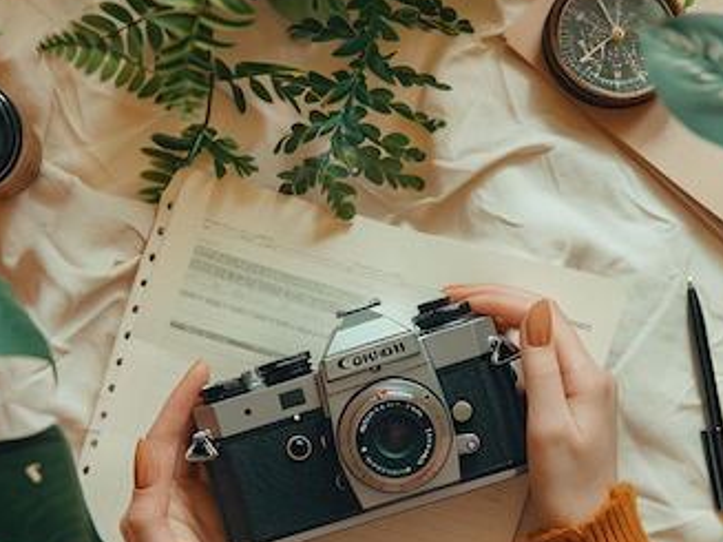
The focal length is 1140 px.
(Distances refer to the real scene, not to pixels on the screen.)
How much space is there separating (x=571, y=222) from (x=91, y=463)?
395 millimetres

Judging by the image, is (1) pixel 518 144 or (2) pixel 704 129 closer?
(2) pixel 704 129

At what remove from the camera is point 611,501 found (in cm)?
77

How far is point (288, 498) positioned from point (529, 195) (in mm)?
285

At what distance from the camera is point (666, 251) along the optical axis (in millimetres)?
833

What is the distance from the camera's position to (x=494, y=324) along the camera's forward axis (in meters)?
0.78

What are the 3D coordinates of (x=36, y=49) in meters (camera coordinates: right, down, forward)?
(-0.24, -0.16, 0.84)

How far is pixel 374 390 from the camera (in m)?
0.73

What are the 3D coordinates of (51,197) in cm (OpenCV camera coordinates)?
(-23, -5, 85)

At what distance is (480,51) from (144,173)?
0.86 ft

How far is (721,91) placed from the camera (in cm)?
44

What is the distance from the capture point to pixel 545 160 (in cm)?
85

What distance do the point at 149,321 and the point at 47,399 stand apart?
0.09 meters

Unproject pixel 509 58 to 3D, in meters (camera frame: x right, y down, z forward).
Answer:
(0.11, -0.16, 0.85)

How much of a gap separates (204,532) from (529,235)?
0.32 meters

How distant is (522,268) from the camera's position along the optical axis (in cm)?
83

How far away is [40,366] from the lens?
2.77 ft

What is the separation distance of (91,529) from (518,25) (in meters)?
0.54

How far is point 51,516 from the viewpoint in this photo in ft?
1.38

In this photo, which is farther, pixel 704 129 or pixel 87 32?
pixel 87 32
